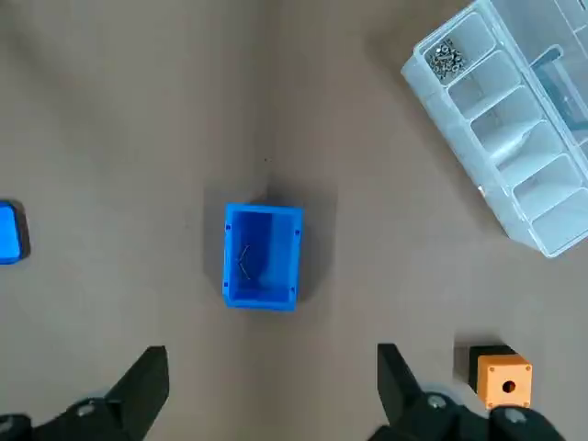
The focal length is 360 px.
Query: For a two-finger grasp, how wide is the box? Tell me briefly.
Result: In reality, the box is 11.4 cm wide.
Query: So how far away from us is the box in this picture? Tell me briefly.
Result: The camera is separated from the box by 53.6 cm.
